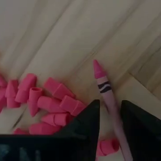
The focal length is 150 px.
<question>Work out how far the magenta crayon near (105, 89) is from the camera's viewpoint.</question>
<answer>Looks like 0.098 m.</answer>
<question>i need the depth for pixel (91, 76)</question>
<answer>Roughly 0.102 m.</answer>
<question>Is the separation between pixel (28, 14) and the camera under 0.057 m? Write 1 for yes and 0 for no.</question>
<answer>0</answer>
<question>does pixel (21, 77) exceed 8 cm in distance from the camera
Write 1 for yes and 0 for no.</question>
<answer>1</answer>
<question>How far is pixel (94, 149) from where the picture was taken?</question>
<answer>About 0.073 m from the camera.</answer>
